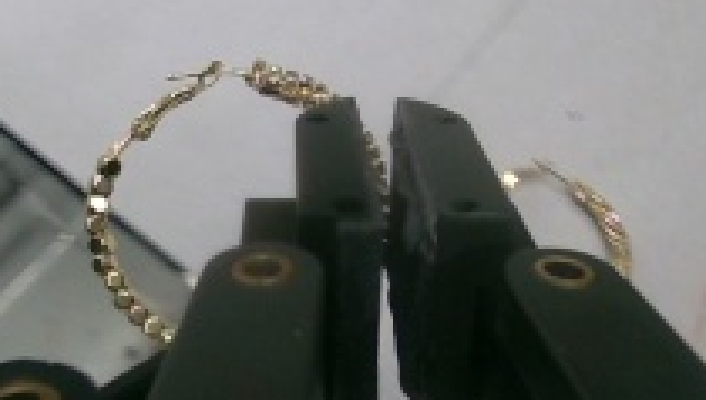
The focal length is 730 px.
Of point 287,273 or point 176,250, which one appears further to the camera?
point 176,250

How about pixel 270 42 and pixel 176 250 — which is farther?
pixel 270 42

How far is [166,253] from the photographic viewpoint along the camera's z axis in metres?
0.174

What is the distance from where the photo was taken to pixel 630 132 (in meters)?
0.205

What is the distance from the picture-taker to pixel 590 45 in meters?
0.216

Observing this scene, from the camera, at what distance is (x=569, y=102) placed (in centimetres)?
20.7

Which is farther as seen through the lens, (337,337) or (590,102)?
(590,102)

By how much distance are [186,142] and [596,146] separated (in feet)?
0.362

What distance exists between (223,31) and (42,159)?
2.39 inches

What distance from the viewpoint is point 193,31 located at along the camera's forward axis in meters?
0.204

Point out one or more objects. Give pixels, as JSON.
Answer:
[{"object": "gold beaded hoop earring", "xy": [122, 223]}]

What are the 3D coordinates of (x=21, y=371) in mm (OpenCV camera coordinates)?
(-31, 16, 66)

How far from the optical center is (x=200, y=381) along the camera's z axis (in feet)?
0.205

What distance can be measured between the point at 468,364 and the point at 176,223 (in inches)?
4.37

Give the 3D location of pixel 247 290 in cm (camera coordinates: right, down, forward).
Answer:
(-1.1, 1.0, 7.6)

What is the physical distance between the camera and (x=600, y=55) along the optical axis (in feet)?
0.704

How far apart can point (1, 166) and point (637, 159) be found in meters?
0.166

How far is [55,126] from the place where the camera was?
0.616ft
